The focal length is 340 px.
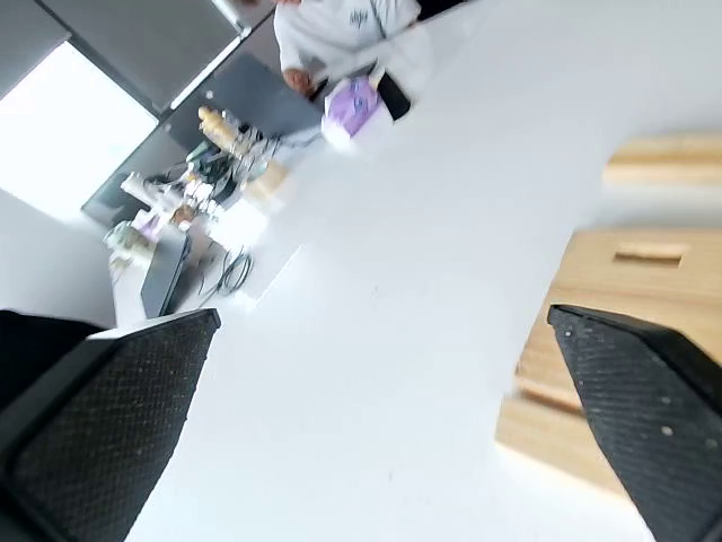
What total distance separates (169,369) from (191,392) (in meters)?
0.012

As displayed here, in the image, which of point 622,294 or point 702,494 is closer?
point 702,494

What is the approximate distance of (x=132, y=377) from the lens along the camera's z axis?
6.5cm

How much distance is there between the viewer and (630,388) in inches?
2.63

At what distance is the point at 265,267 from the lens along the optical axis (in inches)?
23.59

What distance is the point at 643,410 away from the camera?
63mm

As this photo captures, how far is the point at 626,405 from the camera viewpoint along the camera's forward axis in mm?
68

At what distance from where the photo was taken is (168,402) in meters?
0.075

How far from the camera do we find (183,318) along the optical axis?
8.4 cm

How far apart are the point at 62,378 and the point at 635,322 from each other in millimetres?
106

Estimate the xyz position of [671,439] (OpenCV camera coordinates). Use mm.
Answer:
(50, 25, 57)

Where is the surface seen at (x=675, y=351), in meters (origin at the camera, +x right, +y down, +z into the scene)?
(0.053, 0.010, 0.060)

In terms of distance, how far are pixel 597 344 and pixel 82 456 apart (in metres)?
0.099

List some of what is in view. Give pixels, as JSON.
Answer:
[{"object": "board", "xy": [643, 271]}]

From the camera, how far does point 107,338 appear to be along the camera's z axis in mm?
65

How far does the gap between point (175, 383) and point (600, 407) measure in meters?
0.096

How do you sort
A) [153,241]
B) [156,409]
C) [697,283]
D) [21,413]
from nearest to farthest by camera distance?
[21,413] → [156,409] → [697,283] → [153,241]

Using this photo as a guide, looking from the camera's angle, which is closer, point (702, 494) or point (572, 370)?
point (702, 494)
